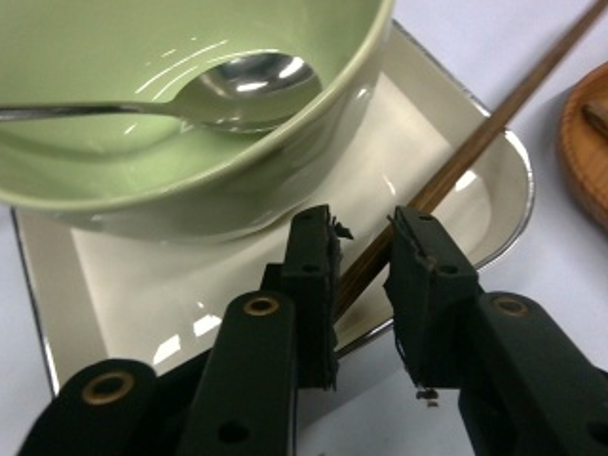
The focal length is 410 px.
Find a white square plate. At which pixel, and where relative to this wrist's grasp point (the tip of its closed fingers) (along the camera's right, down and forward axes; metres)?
[156, 285], offset (-0.065, 0.012, 0.030)

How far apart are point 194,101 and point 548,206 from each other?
4.64 inches

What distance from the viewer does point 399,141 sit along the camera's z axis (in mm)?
145

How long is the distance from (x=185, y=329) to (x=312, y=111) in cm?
8.9

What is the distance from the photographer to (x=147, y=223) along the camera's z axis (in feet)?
0.292

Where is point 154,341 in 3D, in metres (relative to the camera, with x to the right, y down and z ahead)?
(-0.048, 0.036, 0.135)

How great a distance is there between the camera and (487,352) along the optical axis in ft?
0.202

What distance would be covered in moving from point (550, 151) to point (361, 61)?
91 millimetres

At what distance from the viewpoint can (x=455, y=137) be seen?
137 millimetres

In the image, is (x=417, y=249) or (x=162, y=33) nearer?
(x=417, y=249)

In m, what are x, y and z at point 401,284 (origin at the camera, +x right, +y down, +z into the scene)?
(0.021, 0.012, 0.085)

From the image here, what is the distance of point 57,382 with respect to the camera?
11.8 cm

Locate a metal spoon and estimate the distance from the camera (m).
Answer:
[246,80], 0.143 m

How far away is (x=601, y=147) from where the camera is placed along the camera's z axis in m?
0.127

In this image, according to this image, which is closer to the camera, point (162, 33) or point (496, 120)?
point (496, 120)

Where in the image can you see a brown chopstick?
(479, 133)

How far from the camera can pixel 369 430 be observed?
0.368 ft

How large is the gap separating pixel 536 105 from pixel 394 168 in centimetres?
5.6

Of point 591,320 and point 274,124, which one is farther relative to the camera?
point 274,124

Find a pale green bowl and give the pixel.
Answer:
(156, 124)

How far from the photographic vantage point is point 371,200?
0.138 m
